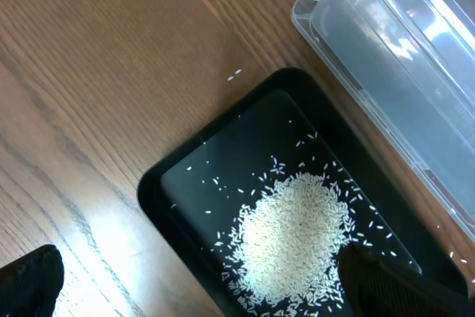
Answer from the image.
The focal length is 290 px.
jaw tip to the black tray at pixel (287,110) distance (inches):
8.9
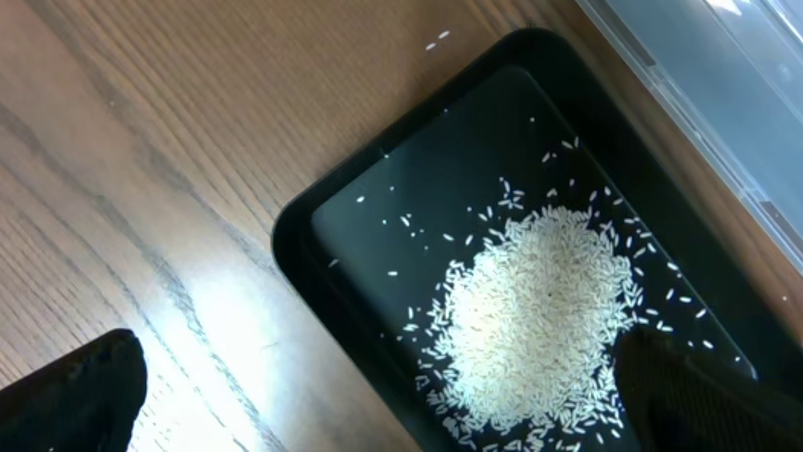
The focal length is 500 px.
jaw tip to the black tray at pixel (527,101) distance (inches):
9.0
